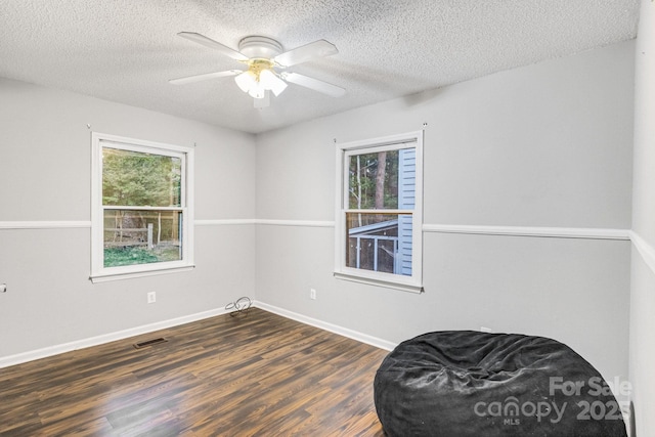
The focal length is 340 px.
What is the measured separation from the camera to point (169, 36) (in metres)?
2.11

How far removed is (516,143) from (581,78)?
1.81ft

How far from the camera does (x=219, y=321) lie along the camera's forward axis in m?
4.11

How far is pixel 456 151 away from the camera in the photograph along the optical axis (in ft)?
9.39

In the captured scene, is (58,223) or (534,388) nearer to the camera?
(534,388)

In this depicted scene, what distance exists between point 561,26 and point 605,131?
0.74m

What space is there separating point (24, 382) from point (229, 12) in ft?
10.0

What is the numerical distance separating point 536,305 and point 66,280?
401 centimetres

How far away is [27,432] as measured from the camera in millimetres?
2029

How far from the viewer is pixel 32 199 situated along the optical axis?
2.97 m

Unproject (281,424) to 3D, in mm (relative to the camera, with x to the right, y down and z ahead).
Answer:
(-285, 1287, 2135)

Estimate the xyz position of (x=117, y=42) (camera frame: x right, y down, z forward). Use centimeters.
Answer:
(-135, -113, 219)

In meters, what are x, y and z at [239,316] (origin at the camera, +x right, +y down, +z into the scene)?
(-1.10, 1.24, 4.30)

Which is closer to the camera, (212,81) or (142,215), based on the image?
(212,81)

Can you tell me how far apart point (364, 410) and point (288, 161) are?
2.92 metres

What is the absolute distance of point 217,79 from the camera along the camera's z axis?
9.21 feet

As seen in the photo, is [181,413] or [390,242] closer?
[181,413]

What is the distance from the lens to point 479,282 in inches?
108

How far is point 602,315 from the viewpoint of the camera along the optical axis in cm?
223

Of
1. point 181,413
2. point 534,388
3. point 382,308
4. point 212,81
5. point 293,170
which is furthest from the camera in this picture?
point 293,170

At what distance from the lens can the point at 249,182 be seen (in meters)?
4.66

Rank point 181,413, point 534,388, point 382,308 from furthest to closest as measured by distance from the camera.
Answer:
point 382,308 > point 181,413 > point 534,388

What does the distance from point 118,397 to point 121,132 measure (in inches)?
97.7
